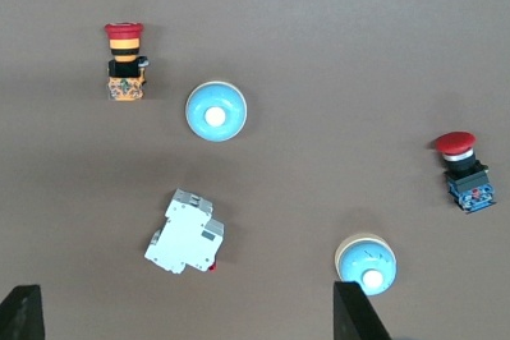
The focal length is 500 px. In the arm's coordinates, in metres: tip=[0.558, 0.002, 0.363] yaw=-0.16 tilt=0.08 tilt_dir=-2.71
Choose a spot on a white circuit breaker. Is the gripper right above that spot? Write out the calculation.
White circuit breaker: pixel (189, 238)
Spot straight below the gripper: (229, 117)
Offset right in the image ≈ -0.042 m
Offset up in the image ≈ -0.128 m
Image right, in the arm's axes = (cos(yaw), sin(yaw)) = (cos(-0.16), sin(-0.16)) = (0.987, -0.159)
Image up, in the arm's axes = (-sin(yaw), cos(yaw)) = (0.159, 0.987)
Move = offset right × image right + offset up × image up = -0.042 × (0.987, -0.159) + (-0.128) × (0.159, 0.987) = (-0.062, -0.120) m
New position = tip + move = (0.558, 0.002) + (-0.062, -0.120) = (0.496, -0.118) m
Length of the move = √((-0.062)² + (-0.120)²) = 0.135 m
Lined up (within 0.02 m)? 0.135 ≥ 0.02, so no
